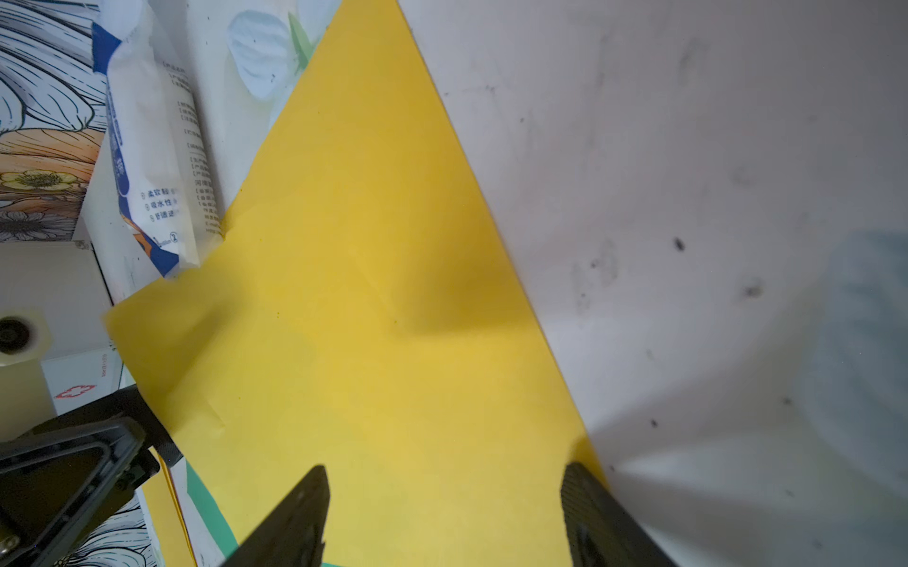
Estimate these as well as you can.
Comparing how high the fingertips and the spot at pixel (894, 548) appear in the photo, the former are higher.
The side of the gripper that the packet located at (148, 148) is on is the left.
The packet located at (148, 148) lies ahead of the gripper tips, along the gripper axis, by 13.7 cm.
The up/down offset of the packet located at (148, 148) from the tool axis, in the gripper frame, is 7.7 cm up.
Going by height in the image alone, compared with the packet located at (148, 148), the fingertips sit lower.
